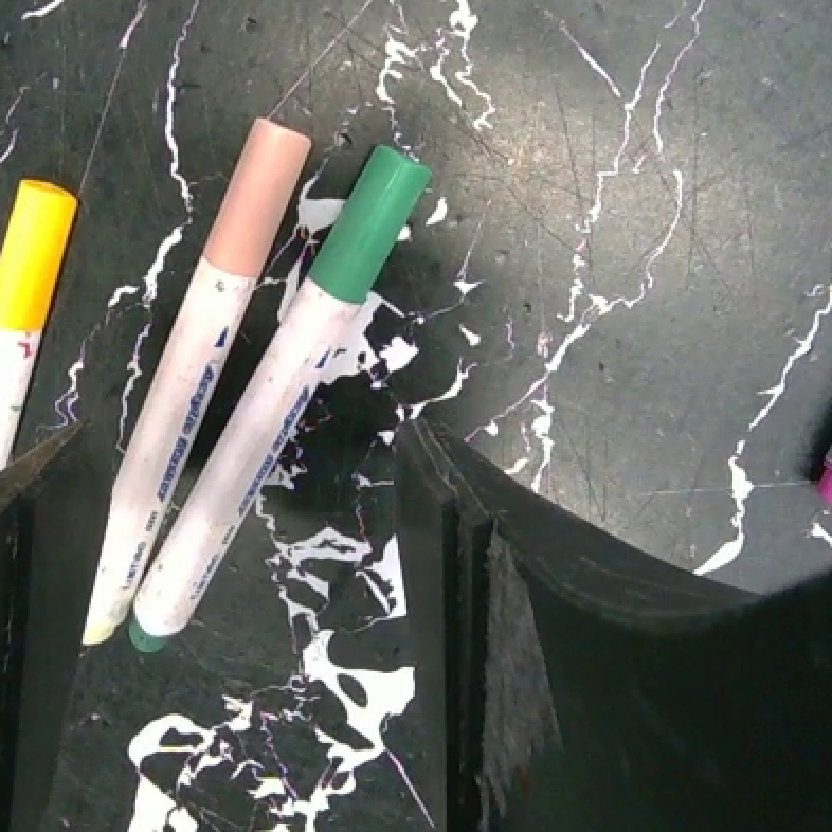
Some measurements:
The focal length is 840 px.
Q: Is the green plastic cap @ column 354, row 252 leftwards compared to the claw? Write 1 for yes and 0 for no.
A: 0
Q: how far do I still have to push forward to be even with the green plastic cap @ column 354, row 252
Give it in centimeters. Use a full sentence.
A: To be level with the green plastic cap @ column 354, row 252, the gripper must still advance 3.4 centimeters.
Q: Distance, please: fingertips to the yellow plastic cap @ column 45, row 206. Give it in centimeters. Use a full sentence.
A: The Euclidean distance from the gripper fingertips to the yellow plastic cap @ column 45, row 206 is 6.5 centimeters.
